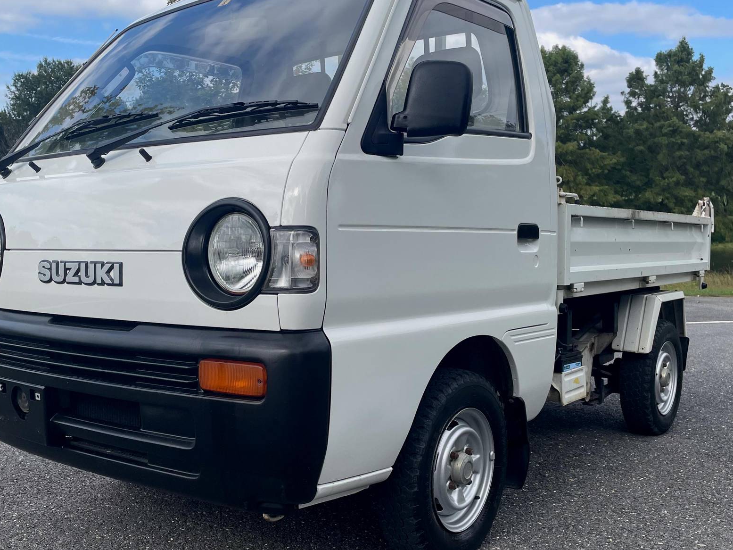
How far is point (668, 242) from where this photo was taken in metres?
5.21

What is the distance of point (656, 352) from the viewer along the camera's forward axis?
5009mm

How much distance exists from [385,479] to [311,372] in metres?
0.68

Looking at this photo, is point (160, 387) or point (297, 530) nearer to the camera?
point (160, 387)

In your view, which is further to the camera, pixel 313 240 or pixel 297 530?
pixel 297 530

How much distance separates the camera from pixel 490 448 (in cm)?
319

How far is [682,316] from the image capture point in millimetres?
5508

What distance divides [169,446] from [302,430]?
1.53 feet

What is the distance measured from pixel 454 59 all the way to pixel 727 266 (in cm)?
3415

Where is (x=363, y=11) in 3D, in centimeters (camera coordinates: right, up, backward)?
(-1, 94, -277)

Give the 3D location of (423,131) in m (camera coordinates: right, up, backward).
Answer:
(0.19, 0.48, -2.58)

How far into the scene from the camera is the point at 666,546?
3298 millimetres

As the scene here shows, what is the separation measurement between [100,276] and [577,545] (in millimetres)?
2183

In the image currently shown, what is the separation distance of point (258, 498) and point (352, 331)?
23.1 inches

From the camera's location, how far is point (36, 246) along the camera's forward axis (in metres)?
2.84

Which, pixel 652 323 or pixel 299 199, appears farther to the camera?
pixel 652 323

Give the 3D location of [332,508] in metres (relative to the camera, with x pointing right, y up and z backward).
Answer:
(-0.16, -1.05, -3.55)

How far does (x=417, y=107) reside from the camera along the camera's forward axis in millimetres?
2571

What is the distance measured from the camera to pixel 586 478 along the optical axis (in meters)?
4.21

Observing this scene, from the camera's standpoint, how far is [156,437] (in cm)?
247

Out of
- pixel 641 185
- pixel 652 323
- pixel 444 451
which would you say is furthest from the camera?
pixel 641 185

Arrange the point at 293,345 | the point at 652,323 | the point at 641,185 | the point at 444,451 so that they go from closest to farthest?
the point at 293,345 → the point at 444,451 → the point at 652,323 → the point at 641,185

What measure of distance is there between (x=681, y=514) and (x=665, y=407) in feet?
5.44
